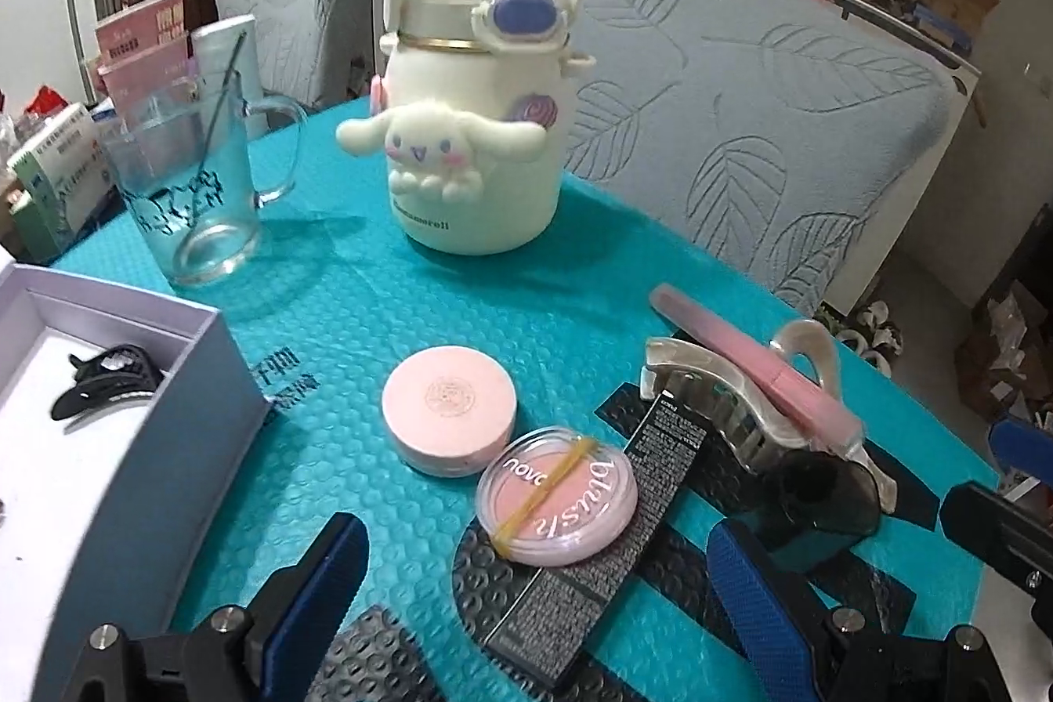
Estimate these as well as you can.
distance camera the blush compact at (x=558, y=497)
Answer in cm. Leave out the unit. 14.9
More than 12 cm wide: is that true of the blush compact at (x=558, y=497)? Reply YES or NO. NO
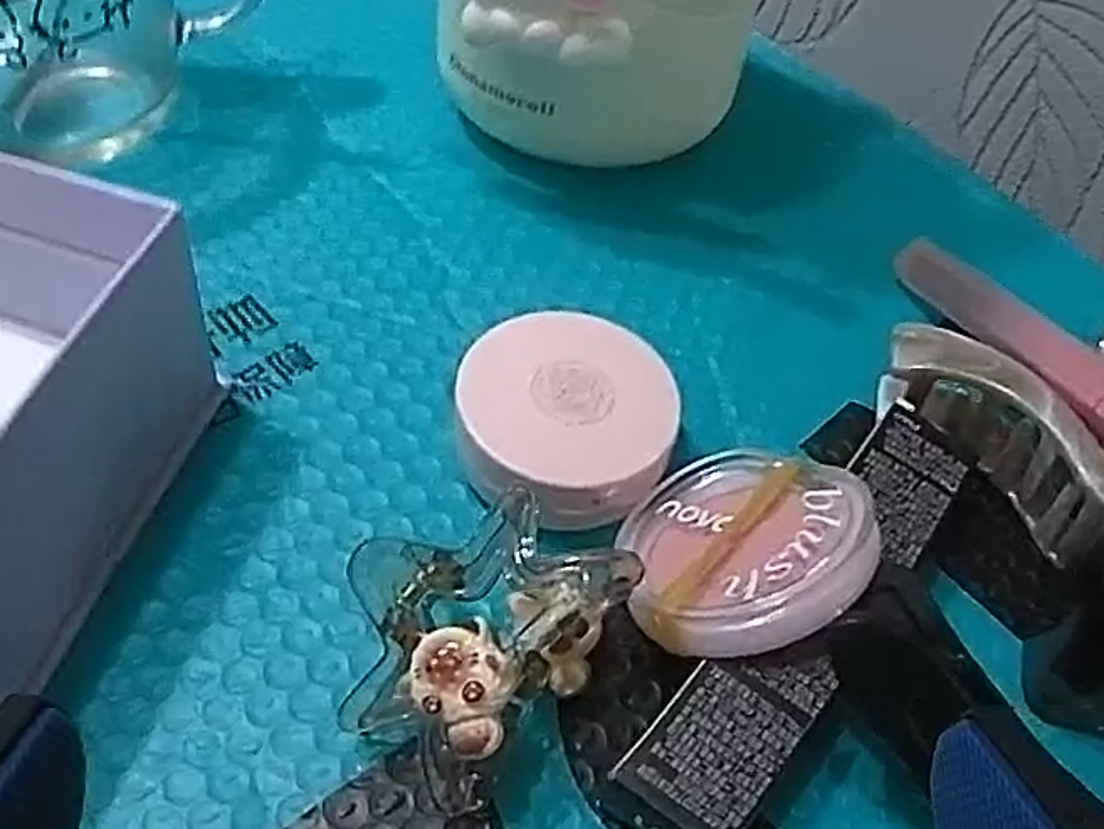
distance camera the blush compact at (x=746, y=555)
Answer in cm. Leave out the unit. 19.4
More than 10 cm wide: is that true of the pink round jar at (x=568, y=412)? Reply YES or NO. NO
